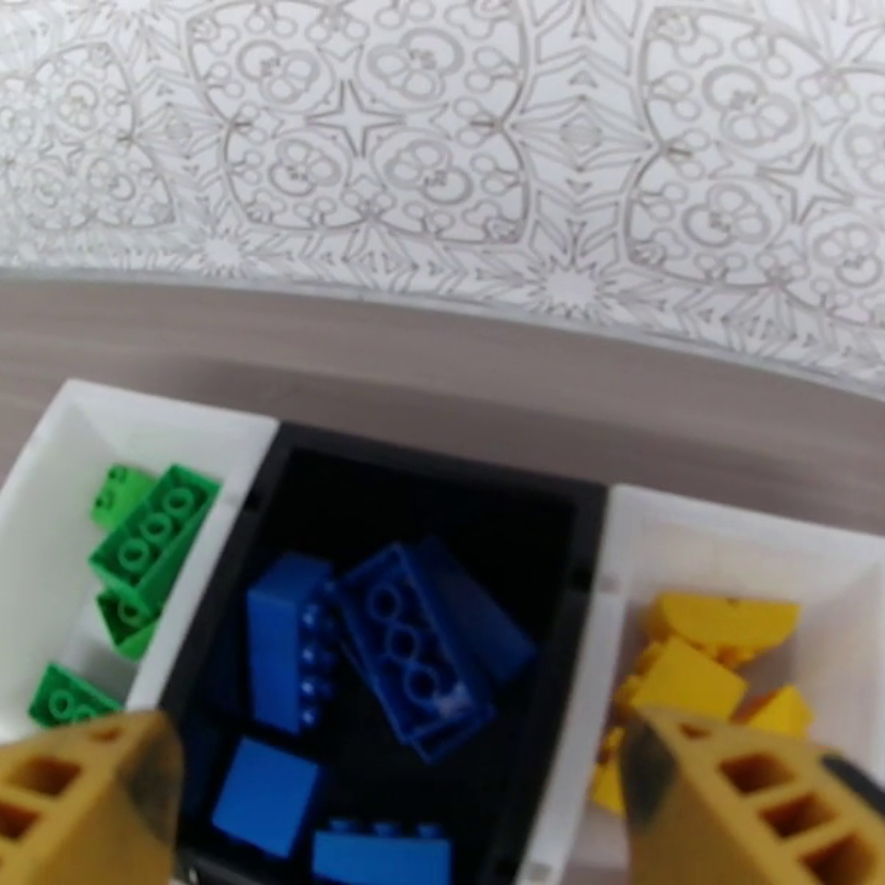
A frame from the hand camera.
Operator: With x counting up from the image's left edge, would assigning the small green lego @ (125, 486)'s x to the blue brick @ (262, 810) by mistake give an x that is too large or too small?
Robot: too small
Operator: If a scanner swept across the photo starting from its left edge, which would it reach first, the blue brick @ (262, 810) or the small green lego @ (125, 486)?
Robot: the small green lego
